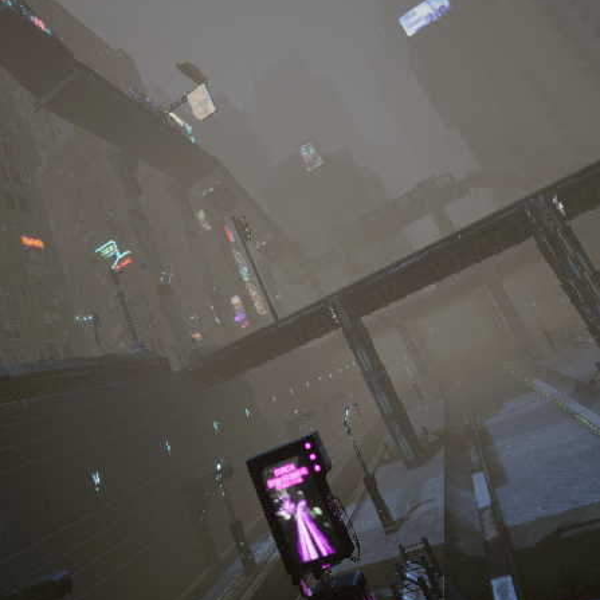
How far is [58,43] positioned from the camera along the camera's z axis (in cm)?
3287

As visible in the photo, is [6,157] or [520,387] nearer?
[6,157]

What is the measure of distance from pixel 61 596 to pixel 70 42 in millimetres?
80235

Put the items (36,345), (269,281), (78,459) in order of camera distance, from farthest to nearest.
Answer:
(269,281), (36,345), (78,459)

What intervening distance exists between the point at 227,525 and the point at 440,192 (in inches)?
2460

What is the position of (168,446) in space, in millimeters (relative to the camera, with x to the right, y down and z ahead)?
(-8497, 9301, 27399)

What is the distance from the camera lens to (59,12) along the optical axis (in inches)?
2526

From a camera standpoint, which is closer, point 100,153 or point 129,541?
point 129,541

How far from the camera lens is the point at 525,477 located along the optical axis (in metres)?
22.7

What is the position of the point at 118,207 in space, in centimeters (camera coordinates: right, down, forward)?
(-2402, -1228, 5494)

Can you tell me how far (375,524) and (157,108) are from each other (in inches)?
1788

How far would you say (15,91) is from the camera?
179ft

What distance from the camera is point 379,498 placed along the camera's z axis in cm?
2041

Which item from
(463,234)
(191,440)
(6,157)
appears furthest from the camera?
(6,157)

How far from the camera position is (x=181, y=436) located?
29.1m

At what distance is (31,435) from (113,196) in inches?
1686

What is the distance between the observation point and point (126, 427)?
24963 mm

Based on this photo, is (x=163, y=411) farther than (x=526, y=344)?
No

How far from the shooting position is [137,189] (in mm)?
46331

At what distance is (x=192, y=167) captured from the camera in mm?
54353

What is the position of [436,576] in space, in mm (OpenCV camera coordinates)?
(4390, 8955, 14580)

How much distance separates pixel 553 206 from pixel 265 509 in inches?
948

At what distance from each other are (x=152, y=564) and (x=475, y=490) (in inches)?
663
